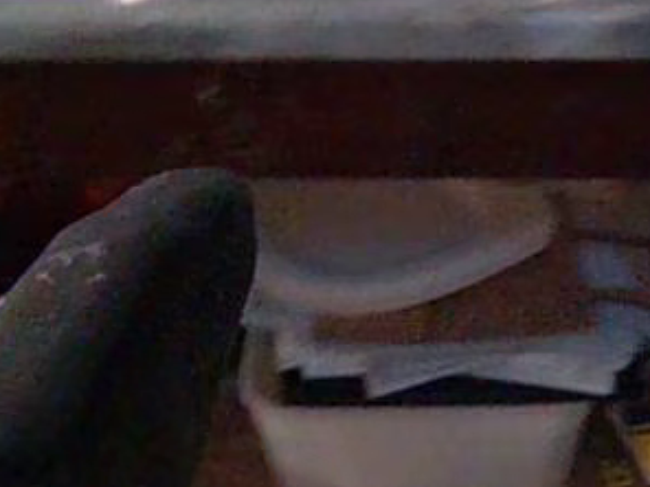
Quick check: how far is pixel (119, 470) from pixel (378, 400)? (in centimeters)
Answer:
It comes to 74.2 cm.
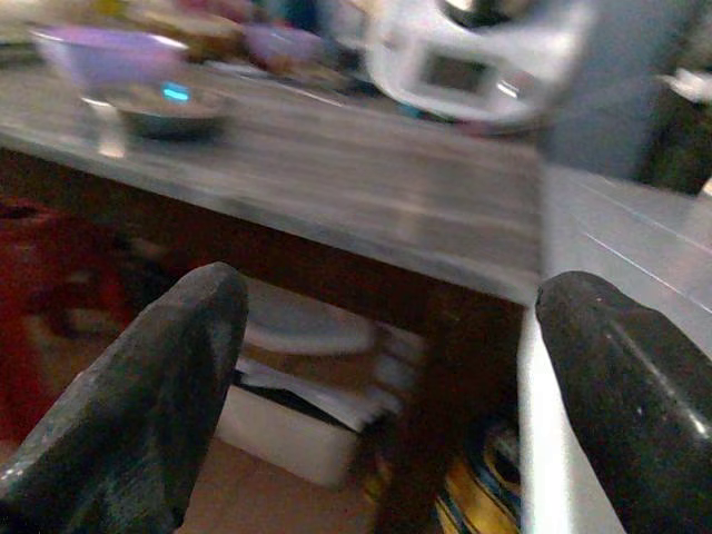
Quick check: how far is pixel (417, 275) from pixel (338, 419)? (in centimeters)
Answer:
It comes to 57.2 cm.
